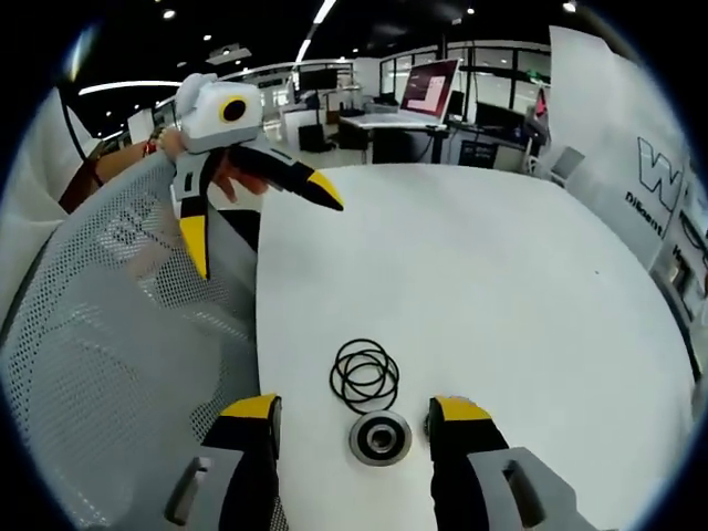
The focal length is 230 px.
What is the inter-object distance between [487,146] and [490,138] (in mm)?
88

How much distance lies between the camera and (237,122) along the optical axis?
153 millimetres

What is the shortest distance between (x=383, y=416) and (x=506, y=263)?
267mm

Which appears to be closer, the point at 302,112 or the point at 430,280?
the point at 430,280

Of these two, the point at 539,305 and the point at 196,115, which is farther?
the point at 539,305

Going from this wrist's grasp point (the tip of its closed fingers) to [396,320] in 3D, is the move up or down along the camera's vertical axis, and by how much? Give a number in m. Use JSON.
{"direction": "up", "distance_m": 0.028}

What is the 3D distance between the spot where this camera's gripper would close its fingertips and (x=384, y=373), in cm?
5.7

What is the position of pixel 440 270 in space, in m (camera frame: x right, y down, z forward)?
(0.101, -0.017, 0.266)

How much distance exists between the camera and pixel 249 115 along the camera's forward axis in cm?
15.7

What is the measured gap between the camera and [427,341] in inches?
7.92

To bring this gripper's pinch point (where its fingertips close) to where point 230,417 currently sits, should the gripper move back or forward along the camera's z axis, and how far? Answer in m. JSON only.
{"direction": "back", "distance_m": 0.047}

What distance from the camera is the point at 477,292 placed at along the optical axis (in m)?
0.242

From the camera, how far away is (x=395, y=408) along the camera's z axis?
6.28 inches

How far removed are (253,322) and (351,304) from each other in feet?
0.365

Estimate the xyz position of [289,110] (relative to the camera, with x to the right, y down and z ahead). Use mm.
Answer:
(-1086, -2861, 2925)

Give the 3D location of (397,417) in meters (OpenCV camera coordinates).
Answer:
(0.028, 0.090, 0.140)

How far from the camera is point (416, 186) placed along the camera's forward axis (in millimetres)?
447

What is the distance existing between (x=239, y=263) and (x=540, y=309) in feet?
1.242

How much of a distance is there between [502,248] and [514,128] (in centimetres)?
238.5

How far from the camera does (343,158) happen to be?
2995 mm

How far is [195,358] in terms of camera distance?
0.511ft

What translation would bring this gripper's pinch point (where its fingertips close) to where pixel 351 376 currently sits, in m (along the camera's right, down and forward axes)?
(-0.008, 0.012, 0.053)

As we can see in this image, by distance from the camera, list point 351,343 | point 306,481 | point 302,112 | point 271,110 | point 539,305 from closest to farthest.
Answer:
point 306,481 → point 351,343 → point 539,305 → point 302,112 → point 271,110

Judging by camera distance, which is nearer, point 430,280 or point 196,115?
point 196,115

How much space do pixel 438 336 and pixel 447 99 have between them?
2.120 ft

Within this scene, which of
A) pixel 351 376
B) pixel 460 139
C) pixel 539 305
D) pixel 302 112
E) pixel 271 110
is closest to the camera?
pixel 351 376

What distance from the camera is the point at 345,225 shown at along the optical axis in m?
0.330
